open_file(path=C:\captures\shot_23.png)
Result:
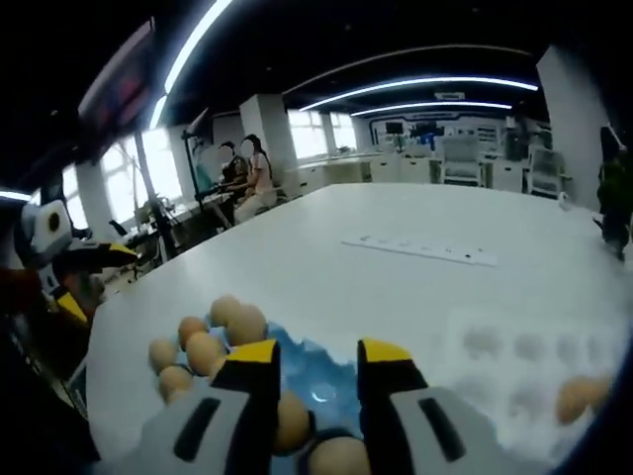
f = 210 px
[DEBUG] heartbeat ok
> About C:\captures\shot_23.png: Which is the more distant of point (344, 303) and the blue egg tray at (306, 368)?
Point (344, 303)
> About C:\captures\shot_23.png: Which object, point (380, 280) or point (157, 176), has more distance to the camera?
Point (157, 176)
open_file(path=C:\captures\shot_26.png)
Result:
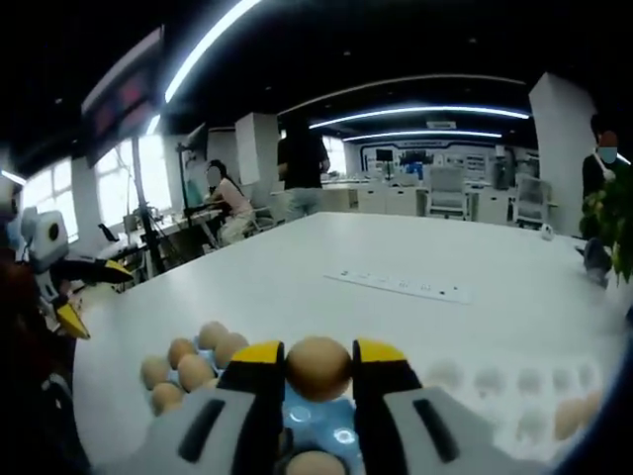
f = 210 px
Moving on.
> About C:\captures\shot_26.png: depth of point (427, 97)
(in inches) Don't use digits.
One hundred twenty-four inches
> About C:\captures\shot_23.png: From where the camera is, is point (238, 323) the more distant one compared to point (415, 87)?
No
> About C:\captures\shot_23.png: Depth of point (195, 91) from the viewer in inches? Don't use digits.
Ninety-seven inches
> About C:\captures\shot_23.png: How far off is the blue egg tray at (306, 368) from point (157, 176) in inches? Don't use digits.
One hundred eighty-four inches
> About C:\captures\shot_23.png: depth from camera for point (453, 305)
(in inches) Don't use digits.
Eight inches
